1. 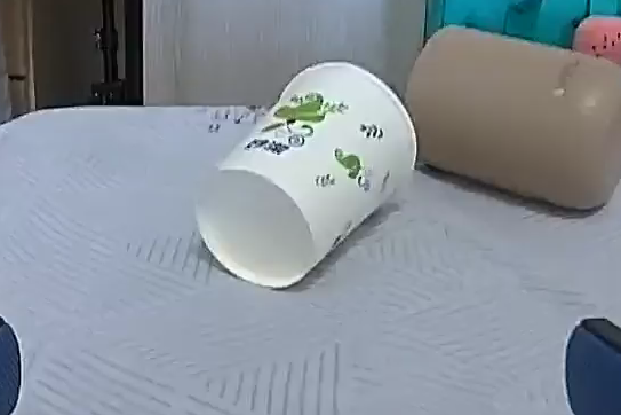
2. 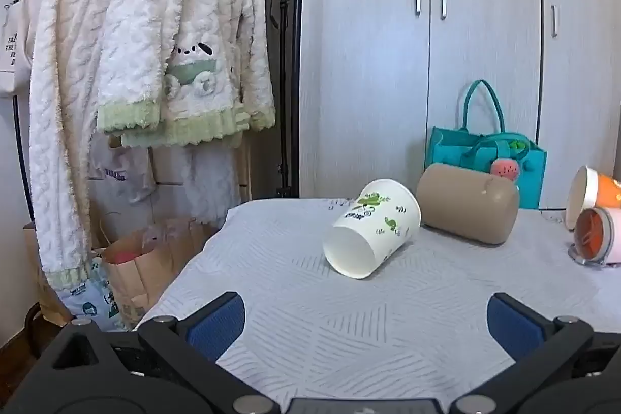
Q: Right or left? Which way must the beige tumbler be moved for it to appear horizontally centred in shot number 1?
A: Left.
